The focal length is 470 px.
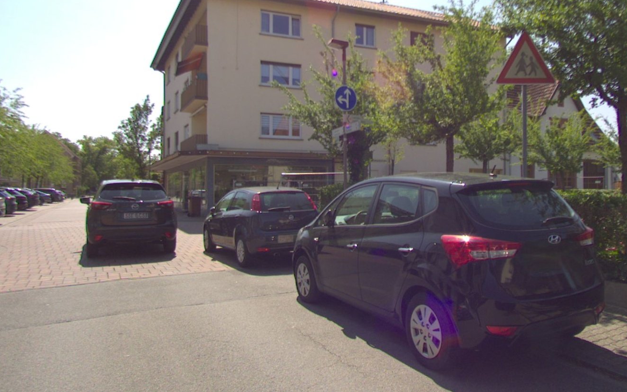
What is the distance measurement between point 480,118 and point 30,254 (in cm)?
1120

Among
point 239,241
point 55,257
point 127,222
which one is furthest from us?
point 55,257

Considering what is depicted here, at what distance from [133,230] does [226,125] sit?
16.5 meters

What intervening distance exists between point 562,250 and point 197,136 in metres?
28.1

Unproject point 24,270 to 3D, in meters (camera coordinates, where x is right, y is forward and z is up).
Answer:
(-5.67, 10.00, -1.43)

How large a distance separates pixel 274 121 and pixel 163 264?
17.4 metres

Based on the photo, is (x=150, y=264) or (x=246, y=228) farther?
(x=150, y=264)

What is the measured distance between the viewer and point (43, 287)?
319 inches

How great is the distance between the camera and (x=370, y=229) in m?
4.88

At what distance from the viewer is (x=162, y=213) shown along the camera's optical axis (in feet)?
33.8

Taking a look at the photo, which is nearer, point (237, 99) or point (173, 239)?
point (173, 239)

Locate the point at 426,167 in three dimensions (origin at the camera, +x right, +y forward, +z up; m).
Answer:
(7.19, 29.59, 1.76)

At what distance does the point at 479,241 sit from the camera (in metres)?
3.56

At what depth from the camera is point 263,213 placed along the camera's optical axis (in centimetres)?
916

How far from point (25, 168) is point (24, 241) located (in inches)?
1219

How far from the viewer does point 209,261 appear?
10.7 m

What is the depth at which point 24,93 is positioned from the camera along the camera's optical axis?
126ft

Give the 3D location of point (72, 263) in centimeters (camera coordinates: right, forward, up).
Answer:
(-513, 1073, -139)

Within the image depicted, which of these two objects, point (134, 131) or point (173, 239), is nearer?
point (173, 239)

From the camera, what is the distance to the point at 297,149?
1065 inches

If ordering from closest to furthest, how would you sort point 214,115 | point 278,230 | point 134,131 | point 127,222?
point 278,230
point 127,222
point 214,115
point 134,131

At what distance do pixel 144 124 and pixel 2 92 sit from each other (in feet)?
32.5

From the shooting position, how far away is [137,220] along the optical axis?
10095 mm
